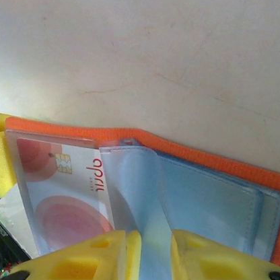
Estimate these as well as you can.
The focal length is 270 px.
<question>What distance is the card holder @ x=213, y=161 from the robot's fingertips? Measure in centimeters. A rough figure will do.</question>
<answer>The card holder @ x=213, y=161 sits 4 cm from the gripper's fingertips.</answer>
